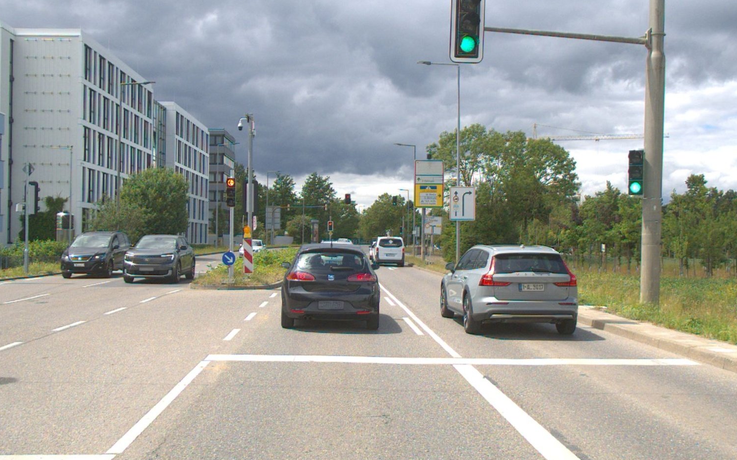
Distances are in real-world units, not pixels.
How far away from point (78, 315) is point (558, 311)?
9.30 meters

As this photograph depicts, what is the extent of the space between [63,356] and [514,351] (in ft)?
20.3

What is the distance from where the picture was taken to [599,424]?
6735 millimetres

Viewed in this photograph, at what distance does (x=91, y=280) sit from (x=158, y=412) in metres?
22.9

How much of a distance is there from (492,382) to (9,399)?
5.03m

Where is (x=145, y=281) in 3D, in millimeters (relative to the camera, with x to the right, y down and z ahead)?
(-7878, 1750, 27987)

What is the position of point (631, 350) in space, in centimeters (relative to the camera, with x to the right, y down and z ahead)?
(379, 166, 1161)

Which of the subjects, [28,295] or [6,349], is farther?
[28,295]

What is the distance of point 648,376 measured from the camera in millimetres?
9267

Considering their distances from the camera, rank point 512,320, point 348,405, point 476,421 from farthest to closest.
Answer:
point 512,320 > point 348,405 > point 476,421

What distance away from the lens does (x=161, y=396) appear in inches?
306

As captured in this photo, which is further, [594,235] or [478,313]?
[594,235]

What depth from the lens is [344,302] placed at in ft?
43.5

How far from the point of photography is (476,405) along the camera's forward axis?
7.64 m

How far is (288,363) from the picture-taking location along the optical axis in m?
9.94

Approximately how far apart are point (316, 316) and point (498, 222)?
66905 millimetres

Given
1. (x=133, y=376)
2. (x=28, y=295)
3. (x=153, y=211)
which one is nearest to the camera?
(x=133, y=376)

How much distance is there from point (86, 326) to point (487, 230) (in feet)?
221

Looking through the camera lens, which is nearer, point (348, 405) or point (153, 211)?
point (348, 405)

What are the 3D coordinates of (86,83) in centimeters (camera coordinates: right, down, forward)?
(-2541, -1257, 7110)

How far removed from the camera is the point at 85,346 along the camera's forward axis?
11.4m

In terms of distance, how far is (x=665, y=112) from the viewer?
15.9 metres

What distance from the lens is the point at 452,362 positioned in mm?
10278
